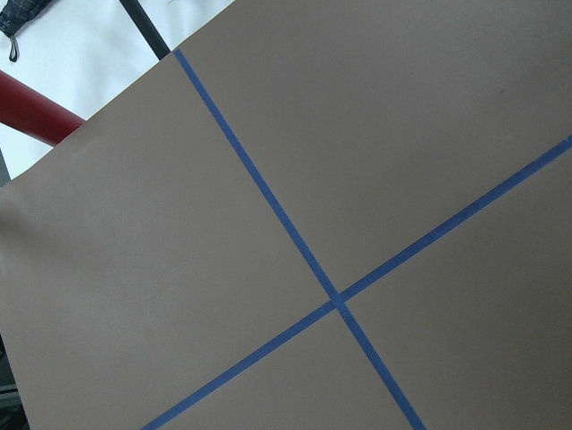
- Where in the image do you see the red cylinder, and how far from the camera (in meters)?
- (26, 117), 0.570 m
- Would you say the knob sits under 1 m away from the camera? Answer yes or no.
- not in frame
